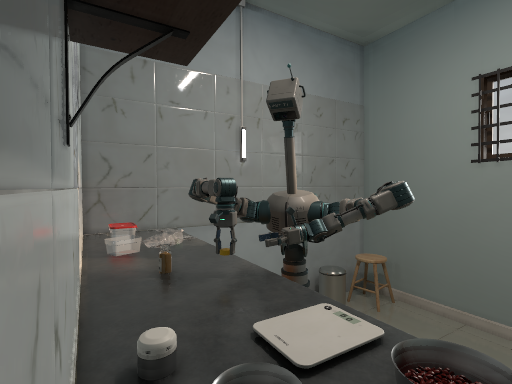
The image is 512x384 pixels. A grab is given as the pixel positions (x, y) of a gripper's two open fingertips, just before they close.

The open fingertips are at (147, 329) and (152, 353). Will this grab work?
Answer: No

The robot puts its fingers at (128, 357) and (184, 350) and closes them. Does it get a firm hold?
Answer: Yes

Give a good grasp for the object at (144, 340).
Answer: [[131, 355], [181, 350]]

